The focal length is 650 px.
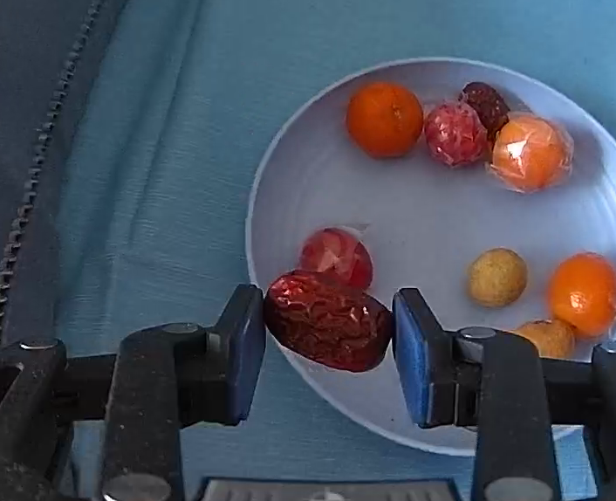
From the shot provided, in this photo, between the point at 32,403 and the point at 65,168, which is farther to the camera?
the point at 65,168

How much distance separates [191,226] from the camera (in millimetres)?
294

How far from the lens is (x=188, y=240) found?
29.1 centimetres

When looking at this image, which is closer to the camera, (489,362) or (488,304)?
(489,362)

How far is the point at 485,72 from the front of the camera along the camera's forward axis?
1.056 ft

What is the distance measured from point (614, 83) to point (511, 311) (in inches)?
6.62

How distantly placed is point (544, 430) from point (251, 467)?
0.665ft

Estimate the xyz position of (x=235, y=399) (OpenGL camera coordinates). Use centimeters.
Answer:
(-1.2, -2.5, -10.7)

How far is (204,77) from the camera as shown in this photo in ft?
1.080

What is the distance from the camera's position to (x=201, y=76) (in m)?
0.329

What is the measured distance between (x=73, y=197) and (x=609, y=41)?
328mm

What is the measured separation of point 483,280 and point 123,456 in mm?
230

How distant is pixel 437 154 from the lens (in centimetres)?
30.8

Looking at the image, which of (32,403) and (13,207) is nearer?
(32,403)

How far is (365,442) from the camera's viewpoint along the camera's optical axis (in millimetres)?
267

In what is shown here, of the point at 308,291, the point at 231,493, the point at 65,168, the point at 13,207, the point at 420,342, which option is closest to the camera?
the point at 231,493

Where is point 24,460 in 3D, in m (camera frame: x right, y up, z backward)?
(-0.034, -0.027, -0.072)

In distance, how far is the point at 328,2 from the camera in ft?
1.181

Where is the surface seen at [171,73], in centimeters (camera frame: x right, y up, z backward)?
(-7.4, 9.3, -33.4)

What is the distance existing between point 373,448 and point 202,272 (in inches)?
4.16

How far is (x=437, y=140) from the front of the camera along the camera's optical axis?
12.02 inches

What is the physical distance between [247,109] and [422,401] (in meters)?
0.240

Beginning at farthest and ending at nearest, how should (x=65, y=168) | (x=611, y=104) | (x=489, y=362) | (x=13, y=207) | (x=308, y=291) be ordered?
(x=611, y=104) > (x=65, y=168) > (x=13, y=207) > (x=308, y=291) > (x=489, y=362)
